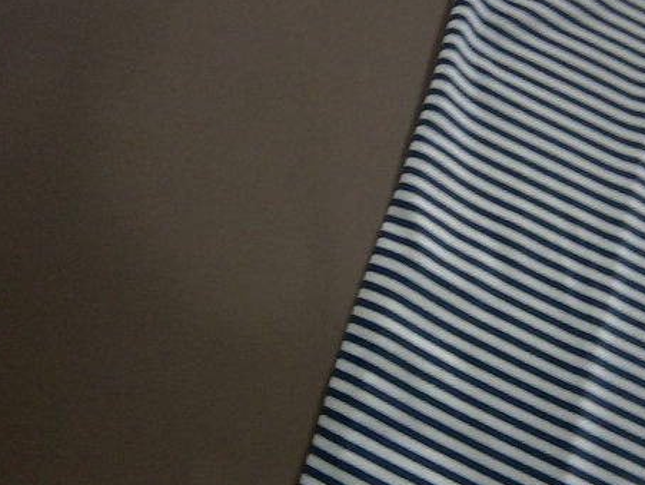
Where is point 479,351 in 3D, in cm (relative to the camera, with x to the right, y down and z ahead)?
(5.4, 3.7, 22.3)

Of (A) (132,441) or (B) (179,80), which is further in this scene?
(B) (179,80)

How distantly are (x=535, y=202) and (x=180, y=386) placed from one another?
0.137m

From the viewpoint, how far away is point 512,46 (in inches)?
9.69

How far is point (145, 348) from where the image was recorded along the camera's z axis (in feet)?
0.717

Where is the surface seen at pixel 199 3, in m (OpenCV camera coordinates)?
(-0.044, -0.086, 0.245)

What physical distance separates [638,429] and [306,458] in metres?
0.112

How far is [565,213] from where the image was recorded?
233 mm

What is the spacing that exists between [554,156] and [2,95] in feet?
0.634

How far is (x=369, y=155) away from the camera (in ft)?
0.771

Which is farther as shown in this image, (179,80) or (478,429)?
(179,80)

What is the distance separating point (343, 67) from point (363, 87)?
0.010 meters

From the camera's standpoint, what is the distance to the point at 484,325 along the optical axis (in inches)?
8.84

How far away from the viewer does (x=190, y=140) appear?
234mm

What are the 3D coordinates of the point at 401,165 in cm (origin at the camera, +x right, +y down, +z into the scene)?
(2.8, -2.7, 23.5)

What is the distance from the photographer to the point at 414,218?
0.228 meters

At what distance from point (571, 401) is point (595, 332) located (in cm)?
2.5

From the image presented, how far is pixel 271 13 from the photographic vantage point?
245 millimetres

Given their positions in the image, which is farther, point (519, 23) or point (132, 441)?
point (519, 23)

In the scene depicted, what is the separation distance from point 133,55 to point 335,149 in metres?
0.078

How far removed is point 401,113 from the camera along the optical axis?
238mm
